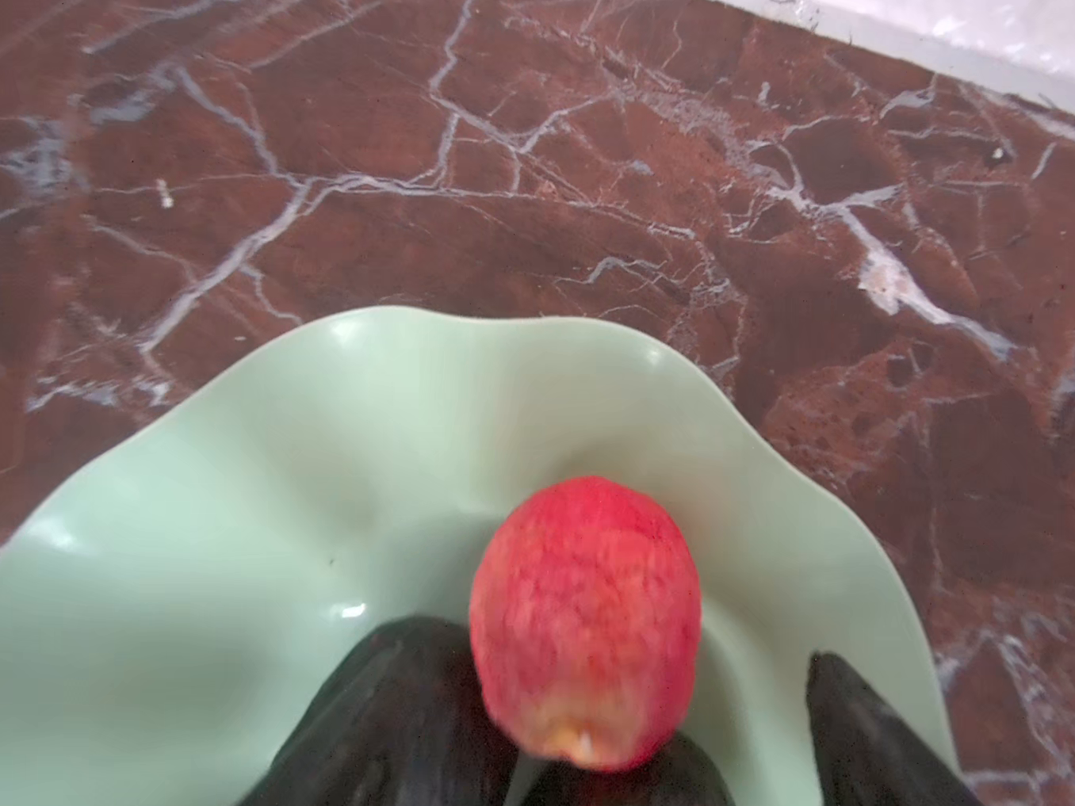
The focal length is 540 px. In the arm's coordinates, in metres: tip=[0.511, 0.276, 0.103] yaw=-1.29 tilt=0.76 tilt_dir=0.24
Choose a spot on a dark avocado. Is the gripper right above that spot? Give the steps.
Dark avocado: pixel (392, 765)
Going straight down, the gripper lands at: (592, 657)
Offset right in the image ≈ -0.033 m
Offset up in the image ≈ -0.010 m
Image right, in the arm's axes = (cos(yaw), sin(yaw)) = (cos(-1.29), sin(-1.29)) = (0.277, -0.961)
Image up, in the arm's axes = (-sin(yaw), cos(yaw)) = (0.961, 0.277)
Move = offset right × image right + offset up × image up = -0.033 × (0.277, -0.961) + (-0.010) × (0.961, 0.277) = (-0.019, 0.029) m
Goal = tip + move = (0.511, 0.276) + (-0.019, 0.029) = (0.492, 0.305) m
Distance to move = √((-0.019)² + 0.029²) = 0.035 m
Lined up (within 0.02 m)? 0.035 ≥ 0.02, so no
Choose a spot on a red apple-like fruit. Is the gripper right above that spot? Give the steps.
Red apple-like fruit: pixel (587, 583)
Going straight down, the gripper lands at: (592, 657)
Offset right in the image ≈ -0.001 m
Offset up in the image ≈ 0.014 m
Image right, in the arm's axes = (cos(yaw), sin(yaw)) = (cos(-1.29), sin(-1.29)) = (0.277, -0.961)
Image up, in the arm's axes = (-sin(yaw), cos(yaw)) = (0.961, 0.277)
Move = offset right × image right + offset up × image up = -0.001 × (0.277, -0.961) + 0.014 × (0.961, 0.277) = (0.013, 0.005) m
Goal = tip + move = (0.511, 0.276) + (0.013, 0.005) = (0.524, 0.281) m
Distance to move = √(0.013² + 0.005²) = 0.014 m
Lined up (within 0.02 m)? 0.014 < 0.02, so yes
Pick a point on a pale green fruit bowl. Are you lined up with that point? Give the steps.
Pale green fruit bowl: pixel (296, 514)
Going straight down, the gripper lands at: (592, 657)
Offset right in the image ≈ -0.079 m
Offset up in the image ≈ 0.029 m
Image right, in the arm's axes = (cos(yaw), sin(yaw)) = (cos(-1.29), sin(-1.29)) = (0.277, -0.961)
Image up, in the arm's axes = (-sin(yaw), cos(yaw)) = (0.961, 0.277)
Move = offset right × image right + offset up × image up = -0.079 × (0.277, -0.961) + 0.029 × (0.961, 0.277) = (0.006, 0.084) m
Goal = tip + move = (0.511, 0.276) + (0.006, 0.084) = (0.517, 0.360) m
Distance to move = √(0.006² + 0.084²) = 0.084 m
Lined up (within 0.02 m)? 0.084 ≥ 0.02, so no
